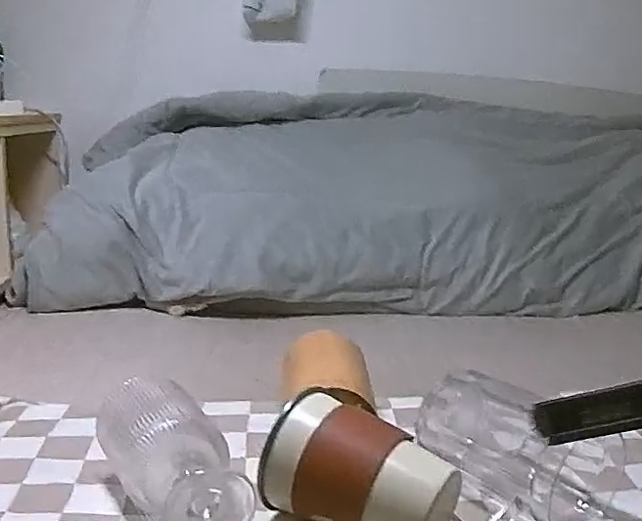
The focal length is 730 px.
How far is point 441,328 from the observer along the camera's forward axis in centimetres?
112.0

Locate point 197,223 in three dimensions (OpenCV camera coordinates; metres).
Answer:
(-0.199, -0.062, 1.167)

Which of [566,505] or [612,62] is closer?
[566,505]

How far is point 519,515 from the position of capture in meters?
0.440

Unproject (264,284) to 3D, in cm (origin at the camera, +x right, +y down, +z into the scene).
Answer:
(-8.9, 3.8, 115.3)

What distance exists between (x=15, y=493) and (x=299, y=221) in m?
0.789

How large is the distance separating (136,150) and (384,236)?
1.543 ft

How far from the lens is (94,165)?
1.398 m

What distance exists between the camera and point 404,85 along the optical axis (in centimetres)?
154.7

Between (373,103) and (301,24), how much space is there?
23.7 centimetres

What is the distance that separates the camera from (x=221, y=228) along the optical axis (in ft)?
3.824

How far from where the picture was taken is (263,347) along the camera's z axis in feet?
3.350

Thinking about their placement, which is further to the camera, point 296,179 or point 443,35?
point 443,35

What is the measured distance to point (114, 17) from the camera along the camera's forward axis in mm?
1481

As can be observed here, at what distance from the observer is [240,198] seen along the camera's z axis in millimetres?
1202

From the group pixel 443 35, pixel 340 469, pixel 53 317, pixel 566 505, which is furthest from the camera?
pixel 443 35

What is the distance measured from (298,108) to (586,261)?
0.634m

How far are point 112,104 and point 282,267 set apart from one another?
63.7cm

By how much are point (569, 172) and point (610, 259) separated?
21.2 centimetres

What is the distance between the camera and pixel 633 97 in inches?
62.14

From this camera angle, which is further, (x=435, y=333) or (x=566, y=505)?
(x=435, y=333)

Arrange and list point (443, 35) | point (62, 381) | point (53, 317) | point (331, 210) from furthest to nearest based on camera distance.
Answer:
point (443, 35)
point (331, 210)
point (53, 317)
point (62, 381)

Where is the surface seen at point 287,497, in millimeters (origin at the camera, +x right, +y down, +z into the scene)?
(-21, 139, 414)
